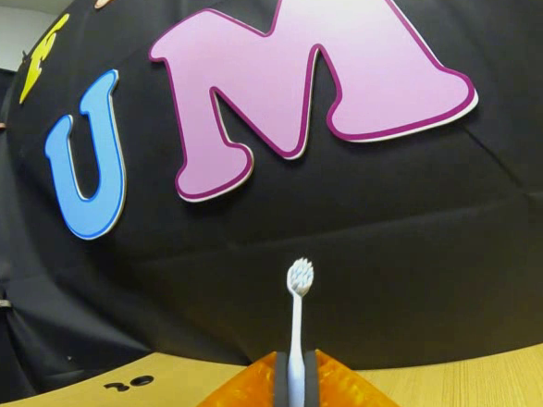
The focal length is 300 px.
Could you estimate how far the spot at 493,338 is from the camera? Answer in millimeters. Roughly is fine. Just the number. Answer: 234
What depth does the camera see the spot at 490,405 at? Answer in millimeters. Roughly is fine. Just the number. Answer: 163
From the camera, how far is the spot at 258,157? Answer in millimeters. Roughly is fine. Just the number. Answer: 317
